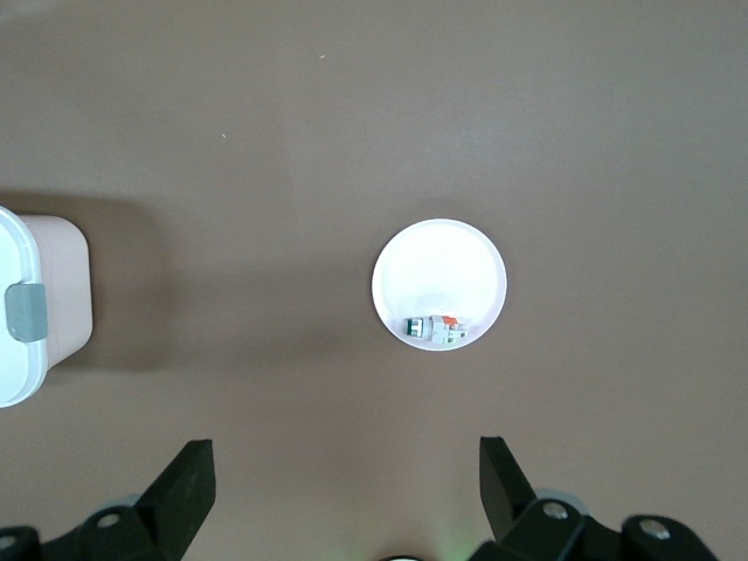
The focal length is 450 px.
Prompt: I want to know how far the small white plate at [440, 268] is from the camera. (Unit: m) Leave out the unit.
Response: 0.633

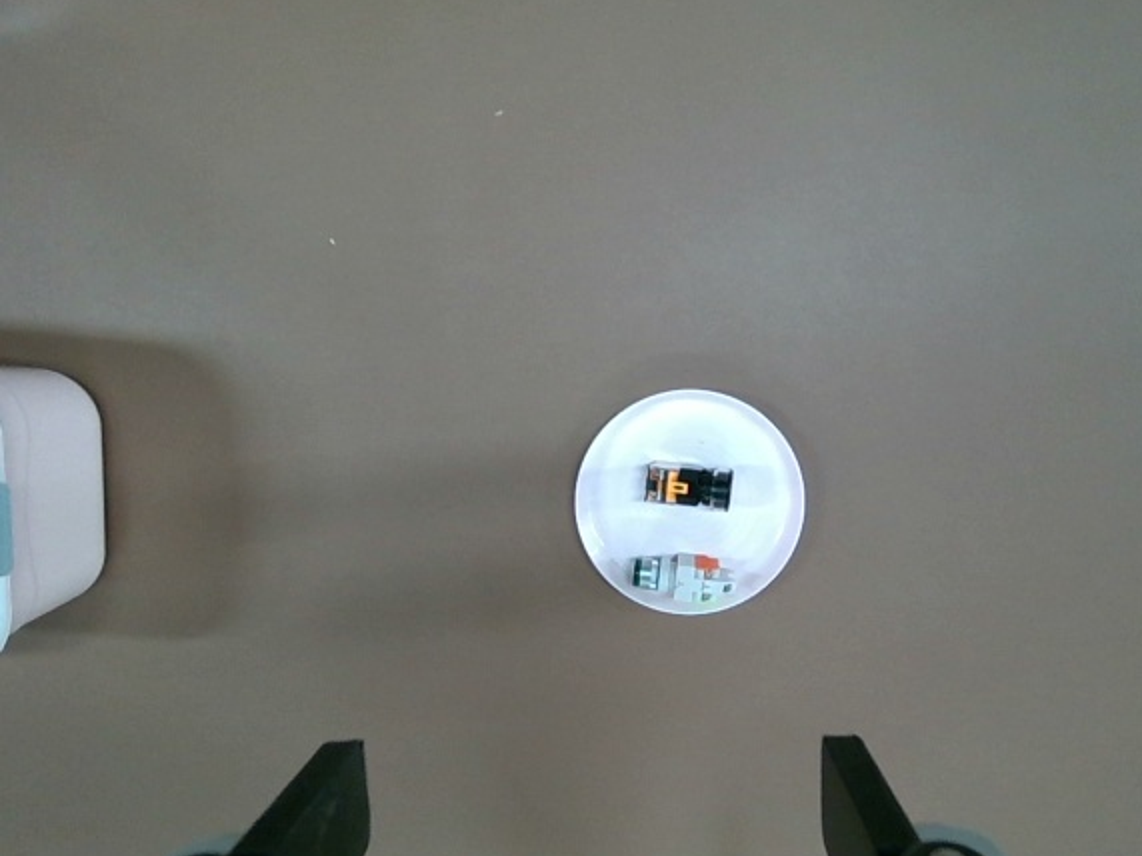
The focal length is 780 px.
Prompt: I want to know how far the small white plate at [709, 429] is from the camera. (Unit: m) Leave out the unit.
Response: 0.629

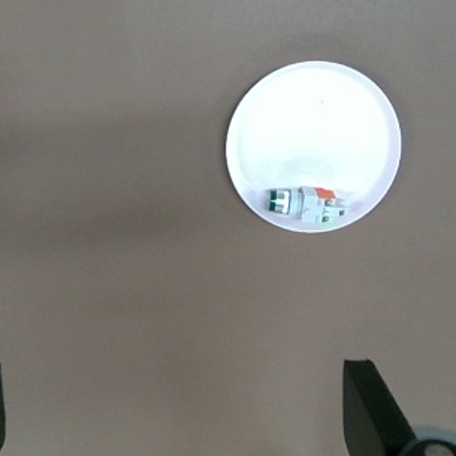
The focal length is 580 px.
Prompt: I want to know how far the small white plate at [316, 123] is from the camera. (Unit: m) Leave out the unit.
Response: 0.621

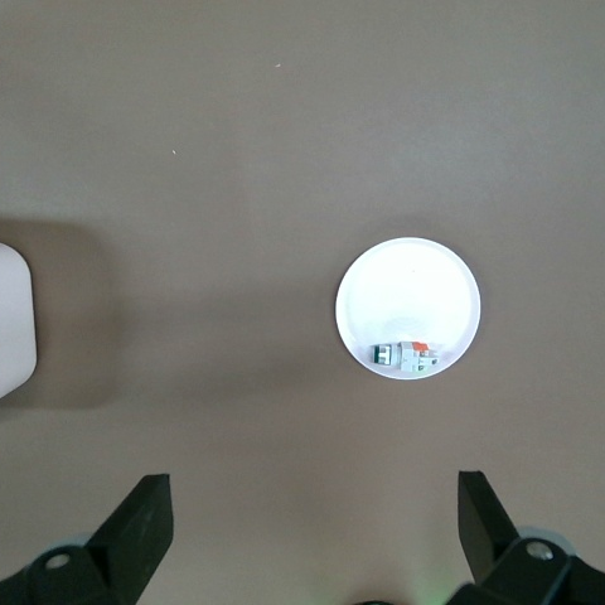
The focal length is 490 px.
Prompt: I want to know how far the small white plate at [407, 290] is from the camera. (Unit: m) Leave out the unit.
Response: 0.634

